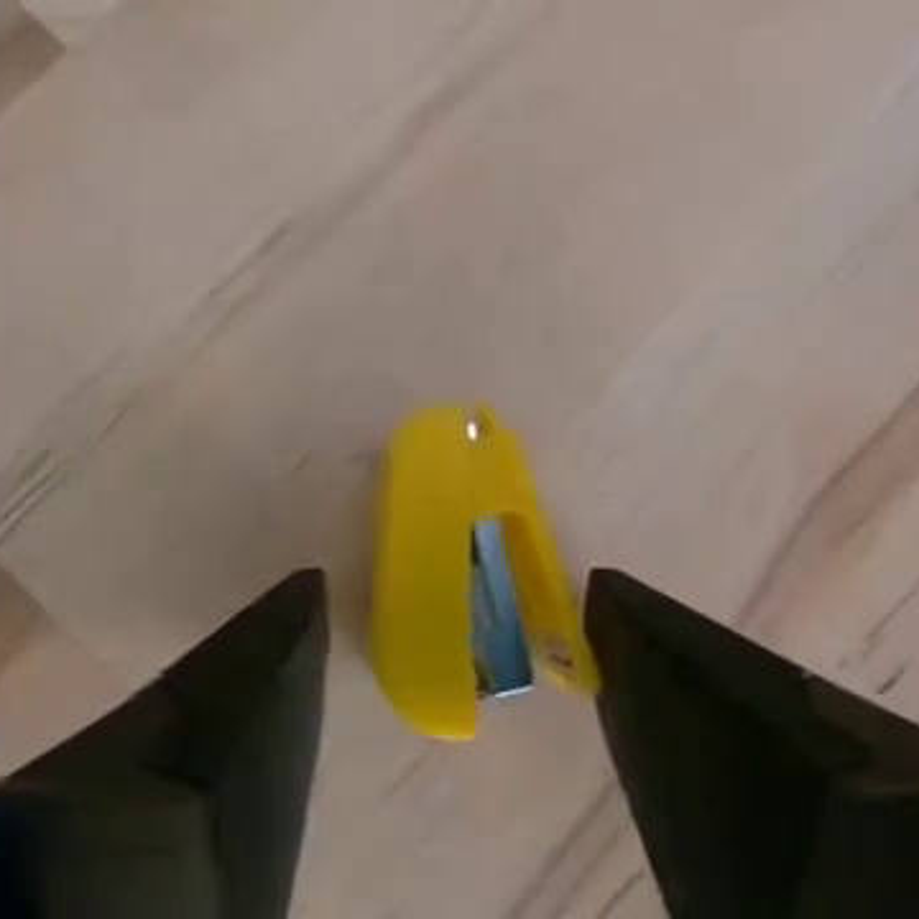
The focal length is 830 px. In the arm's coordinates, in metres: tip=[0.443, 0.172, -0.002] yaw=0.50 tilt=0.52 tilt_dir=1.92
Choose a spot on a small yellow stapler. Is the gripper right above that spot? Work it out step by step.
Small yellow stapler: at (442, 601)
Where the gripper would land: (467, 601)
Error right in the picture ≈ -0.006 m
Error up in the picture ≈ 0.000 m
Picture right, in the arm's axes = (cos(yaw), sin(yaw)) = (cos(0.50), sin(0.50)) = (0.878, 0.479)
Picture up, in the arm's axes = (-sin(yaw), cos(yaw)) = (-0.479, 0.878)
Move = error right * picture right + error up * picture up = -0.006 * (0.878, 0.479) + 0.000 * (-0.479, 0.878) = (-0.005, -0.003) m
Goal = tip + move = (0.443, 0.172) + (-0.005, -0.003) = (0.438, 0.169) m
Length of the move = sqrt((-0.005)^2 + (-0.003)^2) = 0.006 m
Lined up (within 0.02 m)? 0.006 < 0.02, so yes
